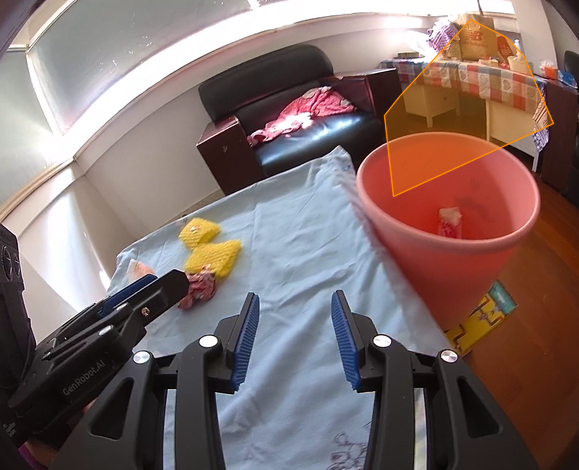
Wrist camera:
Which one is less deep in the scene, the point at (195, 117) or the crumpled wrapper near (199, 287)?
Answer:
Of the point at (195, 117) and the crumpled wrapper near (199, 287), the one in front from the camera's view is the crumpled wrapper near (199, 287).
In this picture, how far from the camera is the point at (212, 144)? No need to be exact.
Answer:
Along the camera's viewing axis, the point at (212, 144) is 75 centimetres out.
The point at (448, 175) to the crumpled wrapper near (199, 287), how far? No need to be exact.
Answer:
Going straight from the point at (448, 175) to the crumpled wrapper near (199, 287) covers 38 centimetres.
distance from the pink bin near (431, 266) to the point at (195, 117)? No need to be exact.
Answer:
The vector from the pink bin near (431, 266) to the point at (195, 117) has a length of 151 centimetres.
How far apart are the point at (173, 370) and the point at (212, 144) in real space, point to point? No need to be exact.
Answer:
Straight-line distance, the point at (173, 370) to the point at (212, 144): 82 centimetres.
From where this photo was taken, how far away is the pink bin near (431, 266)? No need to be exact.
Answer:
From the lens, the pink bin near (431, 266) is about 17 centimetres away.
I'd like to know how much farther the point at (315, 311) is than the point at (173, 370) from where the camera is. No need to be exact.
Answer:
Taking the point at (173, 370) as the reference, the point at (315, 311) is farther away by 13 centimetres.
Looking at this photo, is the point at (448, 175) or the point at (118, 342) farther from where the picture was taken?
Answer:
When the point at (448, 175) and the point at (118, 342) are compared by camera distance, the farther is the point at (448, 175).
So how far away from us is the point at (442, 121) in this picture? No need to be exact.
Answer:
Along the camera's viewing axis, the point at (442, 121) is 134 centimetres out.
